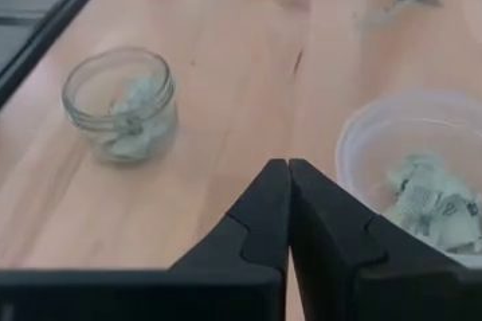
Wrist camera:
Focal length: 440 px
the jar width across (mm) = 64
